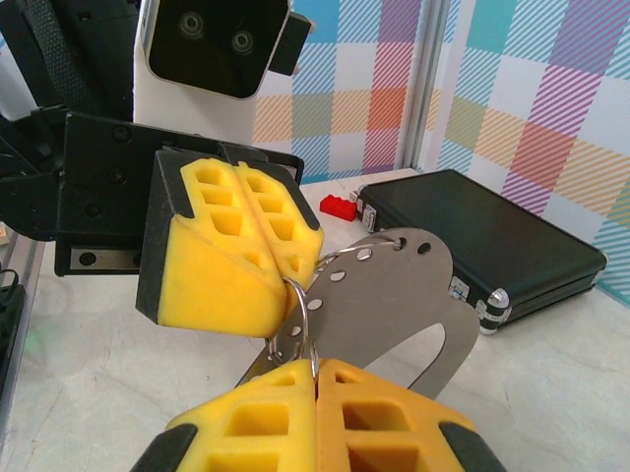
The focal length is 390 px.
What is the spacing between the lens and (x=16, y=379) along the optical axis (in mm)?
383

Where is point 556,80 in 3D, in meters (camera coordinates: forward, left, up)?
(0.576, -0.370, 0.237)

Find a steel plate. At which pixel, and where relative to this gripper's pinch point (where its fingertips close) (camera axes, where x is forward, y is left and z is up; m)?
(394,295), offset (0.022, -0.023, 0.018)

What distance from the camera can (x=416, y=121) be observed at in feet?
2.800

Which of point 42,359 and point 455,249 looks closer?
point 42,359

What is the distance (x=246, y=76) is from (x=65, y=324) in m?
0.427

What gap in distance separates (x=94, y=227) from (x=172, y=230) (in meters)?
0.059

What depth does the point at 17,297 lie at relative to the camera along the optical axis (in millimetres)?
471

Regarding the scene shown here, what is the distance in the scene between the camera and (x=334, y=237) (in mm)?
616

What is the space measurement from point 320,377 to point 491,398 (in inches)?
14.92

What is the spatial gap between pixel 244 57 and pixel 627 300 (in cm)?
63.4

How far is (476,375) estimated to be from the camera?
16.10 inches

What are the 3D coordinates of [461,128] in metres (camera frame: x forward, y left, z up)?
(0.764, -0.299, 0.217)

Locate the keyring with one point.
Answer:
(301,317)

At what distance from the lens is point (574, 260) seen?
47.9cm

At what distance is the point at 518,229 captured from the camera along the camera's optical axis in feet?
1.747

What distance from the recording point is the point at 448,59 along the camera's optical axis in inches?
29.97

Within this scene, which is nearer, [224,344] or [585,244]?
[224,344]

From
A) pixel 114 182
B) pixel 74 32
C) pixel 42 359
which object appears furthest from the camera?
pixel 42 359
